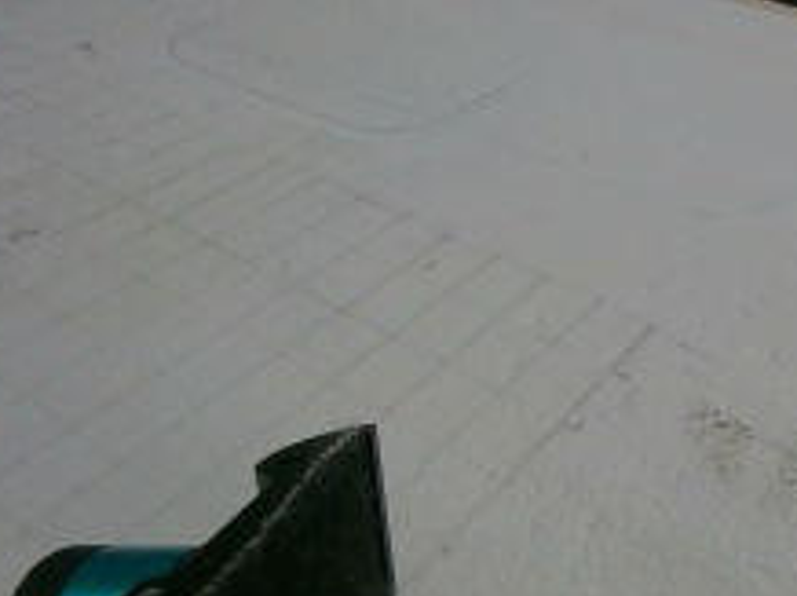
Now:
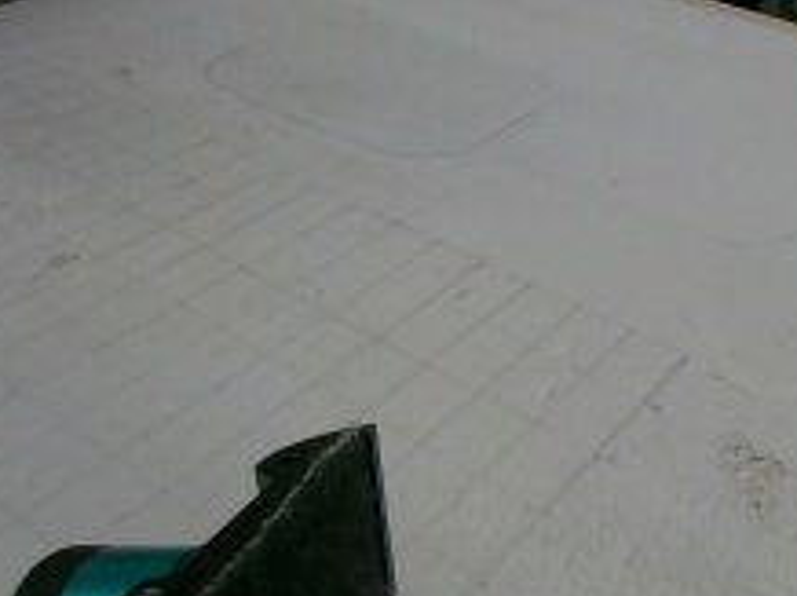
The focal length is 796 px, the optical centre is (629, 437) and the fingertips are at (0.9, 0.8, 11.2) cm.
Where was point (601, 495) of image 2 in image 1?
[566, 461]
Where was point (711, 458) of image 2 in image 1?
[677, 425]
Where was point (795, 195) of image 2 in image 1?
[764, 167]
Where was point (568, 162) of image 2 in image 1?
[537, 136]
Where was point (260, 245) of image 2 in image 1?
[223, 219]
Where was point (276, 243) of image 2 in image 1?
[240, 216]
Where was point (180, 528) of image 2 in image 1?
[141, 500]
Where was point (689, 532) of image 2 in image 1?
[654, 496]
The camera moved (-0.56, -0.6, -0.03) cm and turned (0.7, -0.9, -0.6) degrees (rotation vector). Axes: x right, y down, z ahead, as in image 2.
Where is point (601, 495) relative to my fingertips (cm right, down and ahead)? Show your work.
In image 1: (566, 461)
Lens distortion: small
With the camera's turn undone = (566, 461) rotated by (-0.7, 0.9, 0.6) degrees = (578, 470)
Shift in y = 470 − 495 = -25 px
Pixels from centre = 470 − 437 = 33 px
Depth = (focal length × move down − pixels from centre × move ahead) / shift = (796 × (-0.6) − 33 × (-0.03)) / (-25) = (-477.6 − (-0.99)) / (-25) = -476.61 / (-25) = 19.1 cm
Right of the camera = (x − centre x) × depth / focal length = (601 − 629) × 19.1 / 796 = -0.7 cm
Down from the camera = (y − centre y) × depth / focal length = (495 − 437) × 19.1 / 796 = 1.4 cm
Offset = (right, down, depth) − fingertips = (-0.7, 1.4, 19.1) − (0.9, 0.8, 11.2) = (-1.6, 0.6, 7.9) cm
Between the fingers? no
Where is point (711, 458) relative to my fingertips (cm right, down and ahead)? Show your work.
In image 1: (677, 425)
Lens distortion: small
With the camera's turn undone = (677, 425) rotated by (-0.7, 0.9, 0.6) degrees = (690, 435)
Shift in y = 435 − 458 = -23 px
Pixels from centre = 435 − 437 = -2 px
Depth = (focal length × move down − pixels from centre × move ahead) / shift = (796 × (-0.6) − (-2) × (-0.03)) / (-23) = (-477.6 − 0.06) / (-23) = -477.66 / (-23) = 20.8 cm
Right of the camera = (x − centre x) × depth / focal length = (711 − 629) × 20.8 / 796 = 2.1 cm
Down from the camera = (y − centre y) × depth / focal length = (458 − 437) × 20.8 / 796 = 0.5 cm
Offset = (right, down, depth) − fingertips = (2.1, 0.5, 20.8) − (0.9, 0.8, 11.2) = (1.2, -0.3, 9.6) cm
Between the fingers? no
